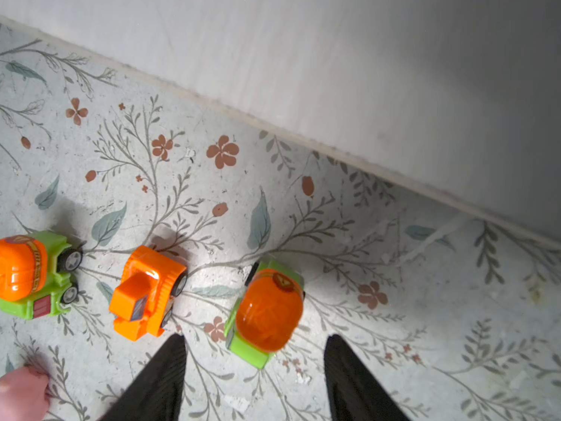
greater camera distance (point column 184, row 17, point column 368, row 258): point column 368, row 258
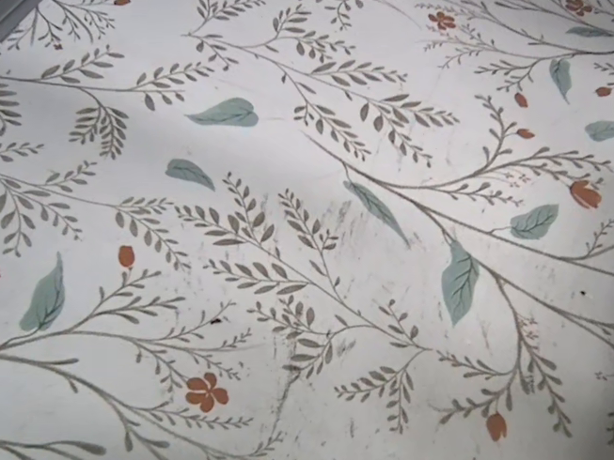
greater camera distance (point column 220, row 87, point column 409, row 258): point column 220, row 87
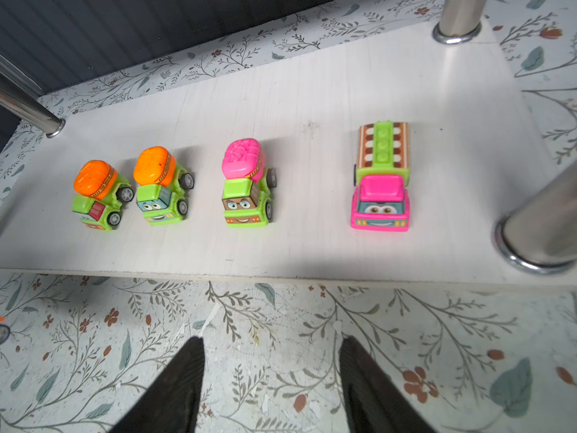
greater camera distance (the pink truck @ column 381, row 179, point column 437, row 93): point column 437, row 93
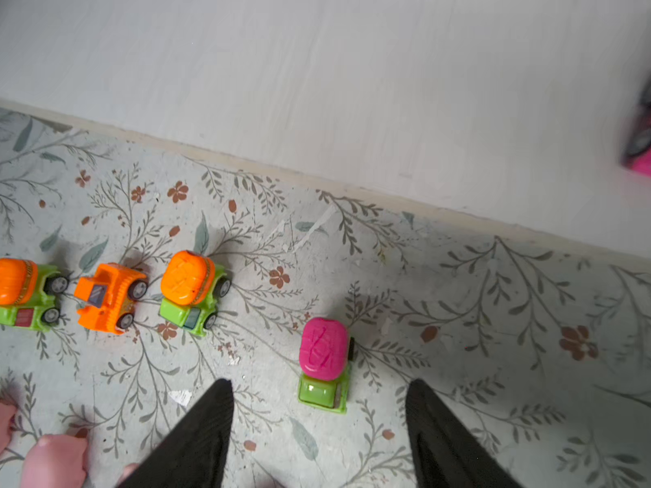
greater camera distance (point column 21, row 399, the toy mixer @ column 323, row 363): point column 21, row 399
